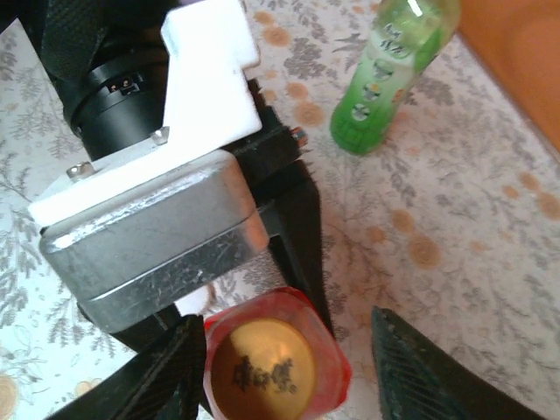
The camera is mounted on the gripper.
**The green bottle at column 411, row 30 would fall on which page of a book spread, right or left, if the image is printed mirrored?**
left

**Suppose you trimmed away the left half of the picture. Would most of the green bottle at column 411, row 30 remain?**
yes

